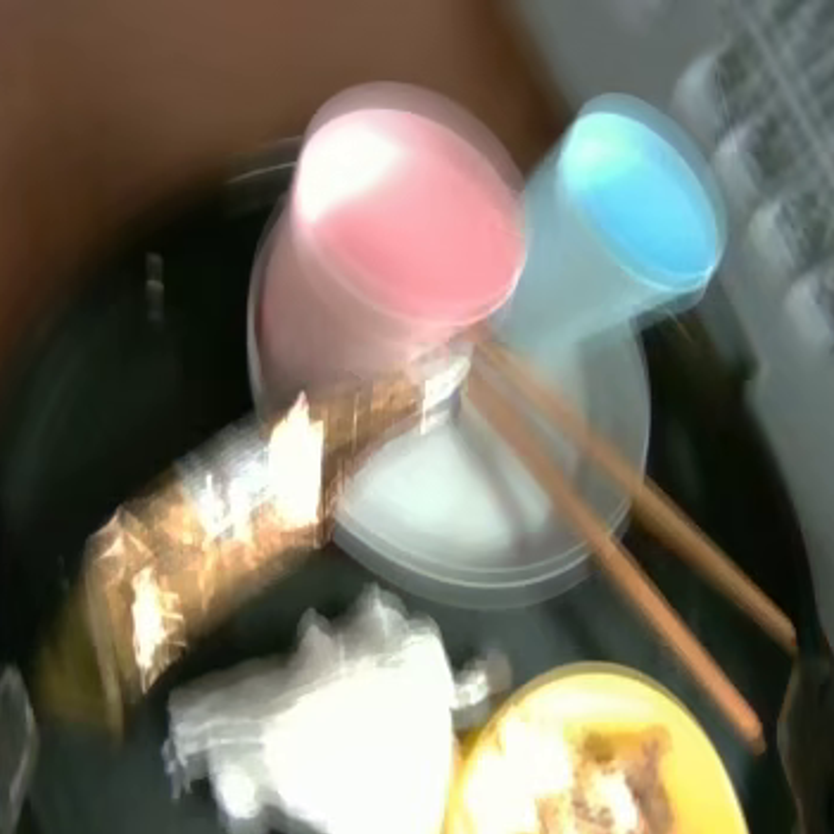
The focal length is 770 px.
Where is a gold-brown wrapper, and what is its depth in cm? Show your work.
Location: (224, 526)
Opposite edges: (38, 694), (383, 378)
Apparent span = sqrt((383 - 38)^2 + (694 - 378)^2) = 468 px
Actual span ≈ 14.4 cm
Depth = focal length * actual span / apparent span = 770 * 14.4 / 468 = 23.7 cm
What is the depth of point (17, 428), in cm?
24.8
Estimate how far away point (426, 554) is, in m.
0.296
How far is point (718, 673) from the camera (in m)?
0.350
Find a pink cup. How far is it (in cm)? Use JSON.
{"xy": [393, 253], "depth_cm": 24.1}
